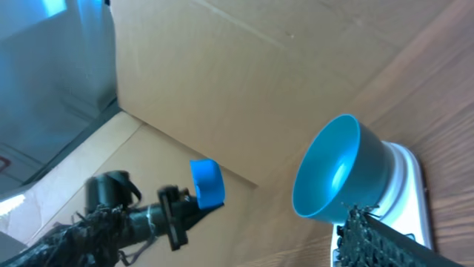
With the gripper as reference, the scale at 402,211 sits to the right.
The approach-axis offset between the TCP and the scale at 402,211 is 5.9 inches.
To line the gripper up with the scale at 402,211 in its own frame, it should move 7.9 inches to the right and 5.3 inches down.
